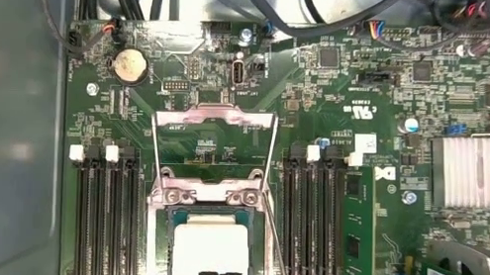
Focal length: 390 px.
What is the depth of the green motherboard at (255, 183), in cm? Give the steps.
Physical span ≈ 22.8 cm
Edge pixels: (63, 183), (448, 183)
Span in pixels = 448 - 63 = 385 px
Depth = focal length * physical span / span in pixels = 390 * 22.8 / 385 = 23.1 cm
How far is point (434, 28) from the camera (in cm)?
24.4
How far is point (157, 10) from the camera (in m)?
0.258
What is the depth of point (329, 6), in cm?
25.8
